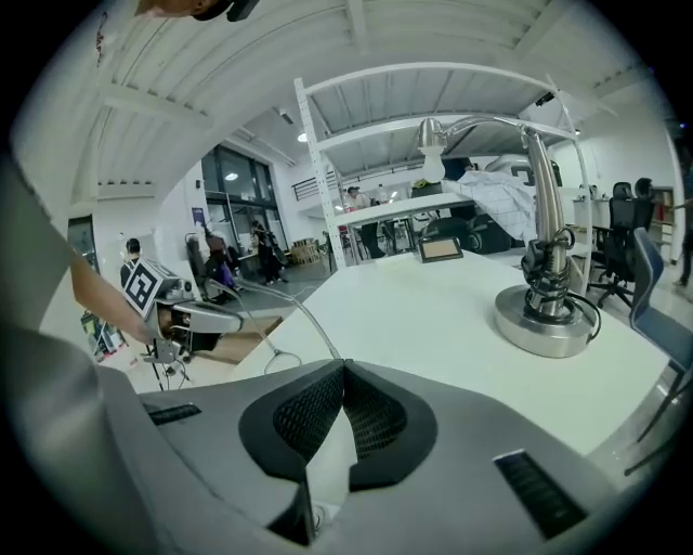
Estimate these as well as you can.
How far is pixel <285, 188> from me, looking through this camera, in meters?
5.121
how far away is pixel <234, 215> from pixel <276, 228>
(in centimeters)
164.6
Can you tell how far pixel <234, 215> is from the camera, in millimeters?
3873
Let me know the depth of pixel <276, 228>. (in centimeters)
538.3
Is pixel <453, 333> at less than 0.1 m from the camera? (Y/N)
N
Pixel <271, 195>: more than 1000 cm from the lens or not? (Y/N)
N
